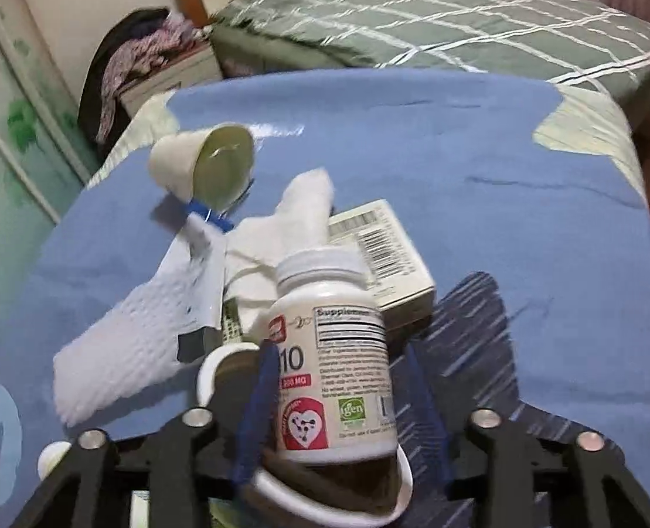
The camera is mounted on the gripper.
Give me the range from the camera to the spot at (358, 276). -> around 13.4 centimeters
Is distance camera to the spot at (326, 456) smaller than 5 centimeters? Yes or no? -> no
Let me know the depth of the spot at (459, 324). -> around 18.9 centimeters
